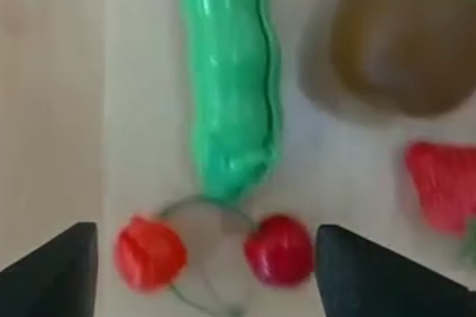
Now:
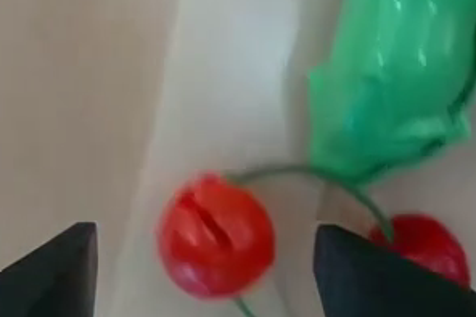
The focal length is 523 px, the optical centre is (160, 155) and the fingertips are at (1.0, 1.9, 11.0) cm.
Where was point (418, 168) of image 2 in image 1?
[264, 183]
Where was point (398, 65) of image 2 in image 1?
[223, 126]
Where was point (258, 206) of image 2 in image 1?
[170, 231]
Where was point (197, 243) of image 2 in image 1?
[133, 259]
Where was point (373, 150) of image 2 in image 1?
[224, 180]
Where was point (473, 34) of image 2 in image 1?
[264, 100]
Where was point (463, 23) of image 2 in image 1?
[255, 95]
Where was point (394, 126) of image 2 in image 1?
[226, 164]
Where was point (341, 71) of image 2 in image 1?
[199, 134]
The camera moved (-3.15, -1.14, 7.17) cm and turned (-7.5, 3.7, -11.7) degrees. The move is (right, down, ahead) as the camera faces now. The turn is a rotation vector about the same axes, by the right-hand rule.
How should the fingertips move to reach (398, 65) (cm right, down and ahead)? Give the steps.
Match in image 1: (223, 126)
Lens distortion: small
Corrected for the turn = (223, 126) rotated by (7.5, -3.7, 11.7) degrees = (201, 67)
Shift in x = 201 - 398 = -197 px
Pixels from centre = 201 - 160 = 41 px
Depth = (focal length * move right - pixels from centre * move ahead) / shift = (523 * (-3.15) - 41 * 7.17) / (-197) = (-1647.45 - 293.97) / (-197) = -1941.42 / (-197) = 9.9 cm
Right of the camera = (x - centre x) * depth / focal length = (398 - 160) * 9.9 / 523 = 4.5 cm
Down from the camera = (y - centre y) * depth / focal length = (65 - 155) * 9.9 / 523 = -1.7 cm
Offset = (right, down, depth) - fingertips = (4.5, -1.7, 9.9) - (1.0, 1.9, 11.0) = (3.5, -3.6, -1.1) cm
Is that point where the fingertips would close? no
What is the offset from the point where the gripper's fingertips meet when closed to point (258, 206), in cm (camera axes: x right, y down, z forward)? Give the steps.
Match in image 1: (170, 231)
Lens distortion: small
Corrected for the turn = (170, 231) rotated by (7.5, -3.7, 11.7) degrees = (128, 160)
Shift in x = 128 - 258 = -130 px
Pixels from centre = 128 - 160 = -32 px
Depth = (focal length * move right - pixels from centre * move ahead) / shift = (523 * (-3.15) - (-32) * 7.17) / (-130) = (-1647.45 - (-229.44)) / (-130) = -1418.01 / (-130) = 10.9 cm
Right of the camera = (x - centre x) * depth / focal length = (258 - 160) * 10.9 / 523 = 2.0 cm
Down from the camera = (y - centre y) * depth / focal length = (206 - 155) * 10.9 / 523 = 1.1 cm
Offset = (right, down, depth) - fingertips = (2.0, 1.1, 10.9) - (1.0, 1.9, 11.0) = (1.0, -0.8, -0.1) cm
Is that point where the fingertips would close? yes
